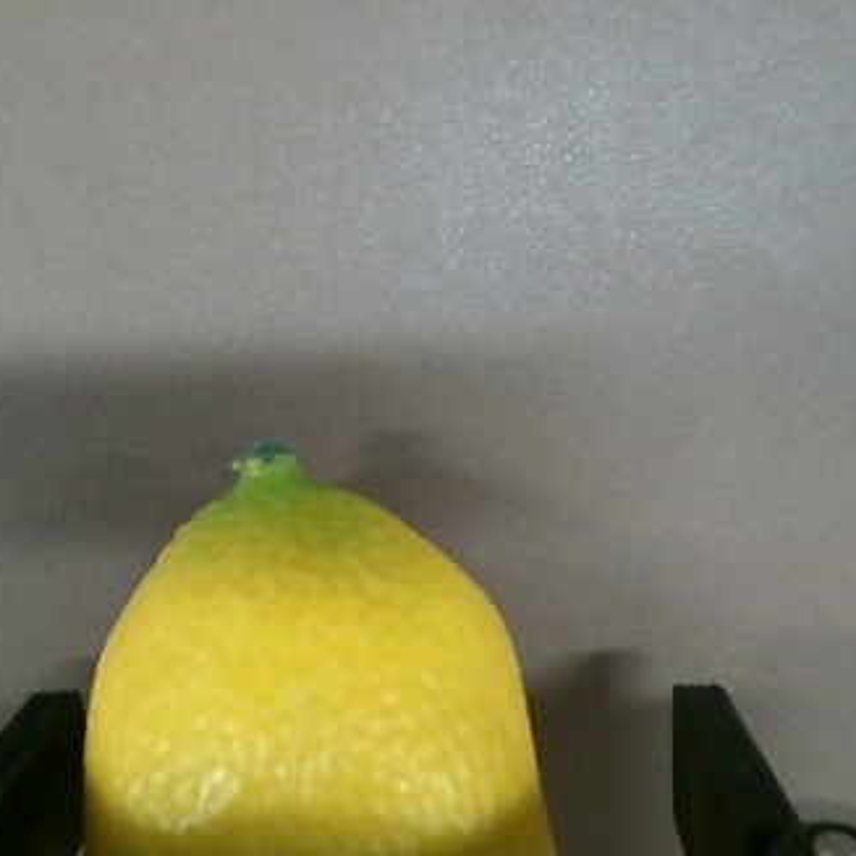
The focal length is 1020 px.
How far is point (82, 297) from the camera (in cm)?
16.2
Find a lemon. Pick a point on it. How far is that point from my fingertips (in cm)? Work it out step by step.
Where the fingertips would meet: at (381, 705), depth ≈ 16.4 cm
Lemon: at (318, 789), depth ≈ 11.1 cm
Ahead = object depth - fingertip depth = 11.1 - 16.4 = -5.3 cm
Right of the fingertips ≈ -0.4 cm
Down from the fingertips ≈ -1.0 cm
Total distance = sqrt(ahead^2 + right^2 + down^2) = sqrt((-5.3)^2 + (-0.4)^2 + (-1.0)^2) = 5.4 cm
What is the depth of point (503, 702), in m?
0.128
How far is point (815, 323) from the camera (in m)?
0.167
